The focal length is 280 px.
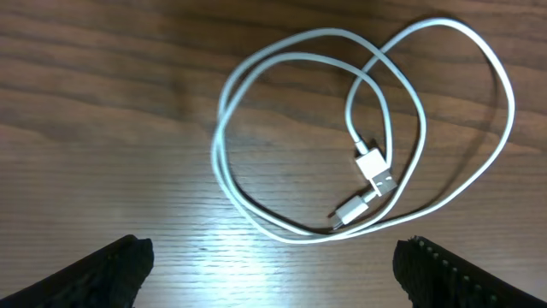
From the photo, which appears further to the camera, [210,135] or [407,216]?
[407,216]

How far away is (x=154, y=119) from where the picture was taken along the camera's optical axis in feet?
0.476

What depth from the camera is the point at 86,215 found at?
0.153m

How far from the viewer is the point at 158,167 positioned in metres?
0.151

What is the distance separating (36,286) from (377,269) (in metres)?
0.178

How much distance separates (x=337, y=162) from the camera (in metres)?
0.163

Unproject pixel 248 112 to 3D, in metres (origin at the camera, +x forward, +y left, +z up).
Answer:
(0.150, 0.015, 0.022)

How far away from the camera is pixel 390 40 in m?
0.148

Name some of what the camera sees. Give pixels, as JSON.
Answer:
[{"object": "white cable", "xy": [298, 128]}]

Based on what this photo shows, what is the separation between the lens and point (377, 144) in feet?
0.534

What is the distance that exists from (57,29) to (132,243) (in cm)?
11.1

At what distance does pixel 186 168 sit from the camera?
15.3 cm

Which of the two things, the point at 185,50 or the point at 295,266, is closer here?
the point at 185,50

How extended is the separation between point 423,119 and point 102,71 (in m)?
0.175

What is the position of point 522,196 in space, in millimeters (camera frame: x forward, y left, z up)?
(183, -165, -28)

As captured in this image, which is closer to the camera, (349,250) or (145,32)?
(145,32)

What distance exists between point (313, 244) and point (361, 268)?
0.128 feet

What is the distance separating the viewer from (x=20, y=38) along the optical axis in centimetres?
13.0
